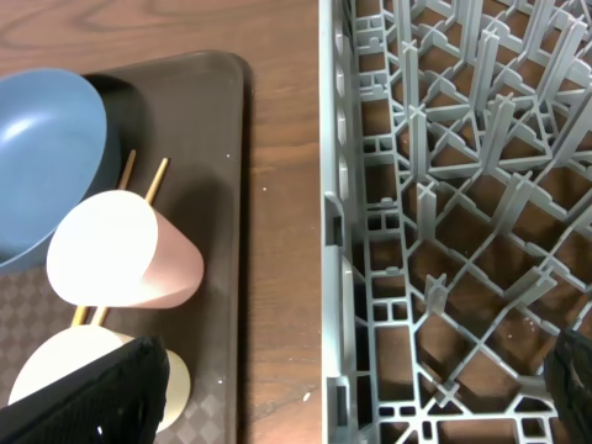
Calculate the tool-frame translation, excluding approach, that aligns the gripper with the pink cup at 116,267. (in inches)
left 5.8 inches and down 2.3 inches

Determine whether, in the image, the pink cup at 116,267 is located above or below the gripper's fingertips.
above

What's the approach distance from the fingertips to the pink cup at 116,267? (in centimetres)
~14.0 centimetres

